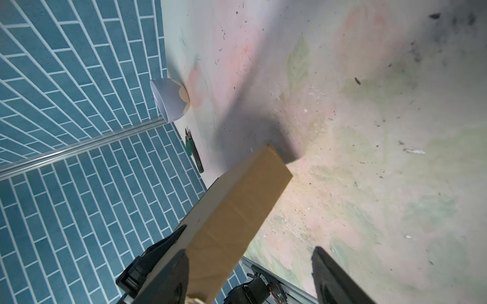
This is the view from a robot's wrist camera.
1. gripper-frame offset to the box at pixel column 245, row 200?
left by 0.1 cm, then down by 3.6 cm, then forward by 8.9 cm
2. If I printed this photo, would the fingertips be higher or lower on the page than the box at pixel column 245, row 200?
lower
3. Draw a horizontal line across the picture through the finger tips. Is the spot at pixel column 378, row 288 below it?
yes
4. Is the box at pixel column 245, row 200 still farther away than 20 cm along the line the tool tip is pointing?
no
